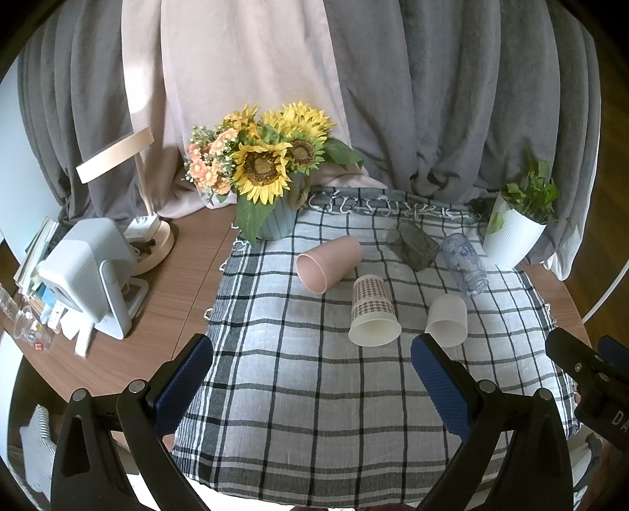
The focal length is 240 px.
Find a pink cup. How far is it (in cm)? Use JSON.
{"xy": [326, 263], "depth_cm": 38.0}
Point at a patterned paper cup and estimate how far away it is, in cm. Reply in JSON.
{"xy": [374, 322], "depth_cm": 31.0}
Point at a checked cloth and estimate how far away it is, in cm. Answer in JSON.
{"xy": [295, 416], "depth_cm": 27.6}
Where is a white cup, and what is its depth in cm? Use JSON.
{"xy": [446, 323], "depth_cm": 30.8}
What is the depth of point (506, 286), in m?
0.415
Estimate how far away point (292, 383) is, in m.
0.309
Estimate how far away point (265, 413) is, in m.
0.277
